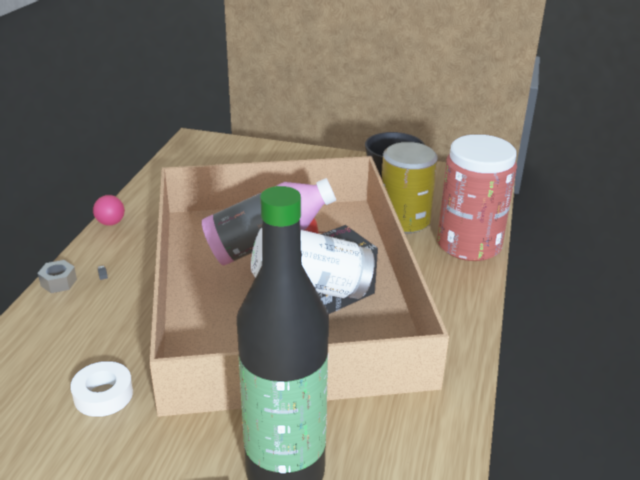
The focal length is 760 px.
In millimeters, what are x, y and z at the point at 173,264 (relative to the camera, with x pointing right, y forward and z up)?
(-192, 992, -32)

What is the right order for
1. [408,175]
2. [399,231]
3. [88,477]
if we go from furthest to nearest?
[408,175], [399,231], [88,477]

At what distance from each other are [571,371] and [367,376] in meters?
1.406

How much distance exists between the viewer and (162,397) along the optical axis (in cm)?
76.1

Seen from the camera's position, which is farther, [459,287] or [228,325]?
[459,287]

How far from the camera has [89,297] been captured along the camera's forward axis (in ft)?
3.072

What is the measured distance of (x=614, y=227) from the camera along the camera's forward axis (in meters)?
2.630

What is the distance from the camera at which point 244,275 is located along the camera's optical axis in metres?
0.974

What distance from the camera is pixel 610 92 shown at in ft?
11.942

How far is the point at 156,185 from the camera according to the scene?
3.840 ft

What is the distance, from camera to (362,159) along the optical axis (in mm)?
1096

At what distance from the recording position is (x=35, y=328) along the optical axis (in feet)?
2.908

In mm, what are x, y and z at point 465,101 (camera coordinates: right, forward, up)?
(283, 1469, 269)

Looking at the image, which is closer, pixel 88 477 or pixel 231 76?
pixel 88 477

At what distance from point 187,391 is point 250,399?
14.8 cm

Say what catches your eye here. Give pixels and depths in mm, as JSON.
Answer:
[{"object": "nut", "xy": [57, 276], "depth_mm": 937}]

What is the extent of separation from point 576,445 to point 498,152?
1.123 metres

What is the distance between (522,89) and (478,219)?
0.556 meters
